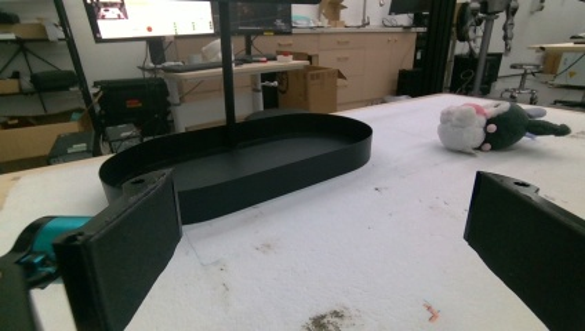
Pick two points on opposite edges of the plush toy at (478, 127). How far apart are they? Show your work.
True size ≈ 12.8 cm
Edges: (437, 129), (552, 124)
Apparent size = √((552 − 437)² + (129 − 124)²) = 115 px
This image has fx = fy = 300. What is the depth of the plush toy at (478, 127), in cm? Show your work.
Depth = focal length × true size / apparent size = 300 × 12.8 / 115 = 33.4 cm
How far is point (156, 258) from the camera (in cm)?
7.8
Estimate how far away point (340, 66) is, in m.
3.024
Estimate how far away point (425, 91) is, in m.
1.552
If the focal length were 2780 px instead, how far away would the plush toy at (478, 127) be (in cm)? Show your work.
Depth = focal length × true size / apparent size = 2780 × 12.8 / 115 = 309.4 cm
